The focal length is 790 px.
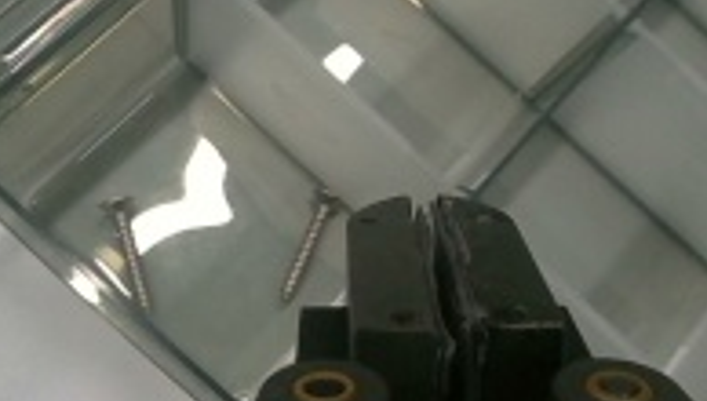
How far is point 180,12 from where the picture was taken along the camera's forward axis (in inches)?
5.91

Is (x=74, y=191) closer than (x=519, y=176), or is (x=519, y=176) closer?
(x=74, y=191)

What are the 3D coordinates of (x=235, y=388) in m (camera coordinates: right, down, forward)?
(-0.024, 0.038, 0.155)

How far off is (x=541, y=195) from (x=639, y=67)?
0.038 metres

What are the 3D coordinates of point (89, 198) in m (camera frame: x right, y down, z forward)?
(-0.053, 0.000, 0.159)

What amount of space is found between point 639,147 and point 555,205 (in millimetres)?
22

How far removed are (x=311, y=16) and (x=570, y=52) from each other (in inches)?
2.25

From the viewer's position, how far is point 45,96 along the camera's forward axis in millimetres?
163

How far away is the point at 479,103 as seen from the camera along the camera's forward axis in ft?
0.599

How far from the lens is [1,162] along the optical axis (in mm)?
157

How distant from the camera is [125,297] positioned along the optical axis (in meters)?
0.155

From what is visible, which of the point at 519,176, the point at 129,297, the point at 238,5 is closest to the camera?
the point at 238,5

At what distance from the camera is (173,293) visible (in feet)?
0.518

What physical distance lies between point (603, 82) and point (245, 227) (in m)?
0.079

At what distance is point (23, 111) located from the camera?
0.528 ft

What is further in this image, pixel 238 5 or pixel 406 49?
pixel 406 49

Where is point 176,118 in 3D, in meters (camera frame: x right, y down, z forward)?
(-0.037, -0.017, 0.167)

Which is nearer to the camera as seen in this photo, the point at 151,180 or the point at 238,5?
the point at 238,5

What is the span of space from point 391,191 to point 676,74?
0.184 ft

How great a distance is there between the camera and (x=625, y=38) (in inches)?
5.88

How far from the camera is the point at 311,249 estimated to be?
0.541 ft

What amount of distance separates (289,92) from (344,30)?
4.0 cm

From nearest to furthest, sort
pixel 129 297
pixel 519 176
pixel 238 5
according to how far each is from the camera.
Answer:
pixel 238 5 < pixel 129 297 < pixel 519 176
